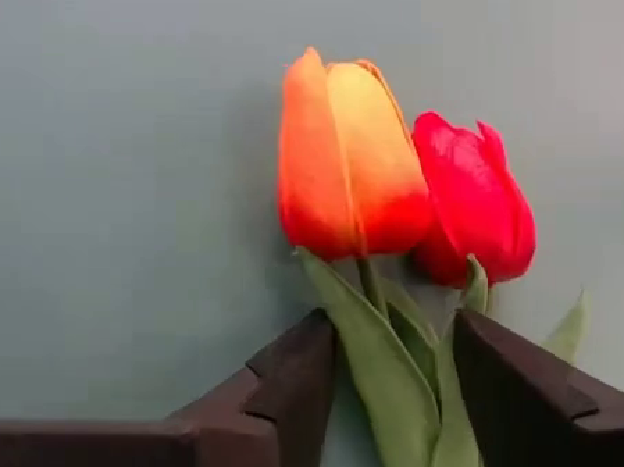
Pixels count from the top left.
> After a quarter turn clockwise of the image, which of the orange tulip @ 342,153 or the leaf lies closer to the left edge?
The leaf
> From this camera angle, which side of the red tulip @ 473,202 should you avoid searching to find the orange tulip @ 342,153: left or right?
Right
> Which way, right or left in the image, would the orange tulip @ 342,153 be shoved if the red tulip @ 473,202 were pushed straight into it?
Left
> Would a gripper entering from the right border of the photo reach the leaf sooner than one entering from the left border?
Yes
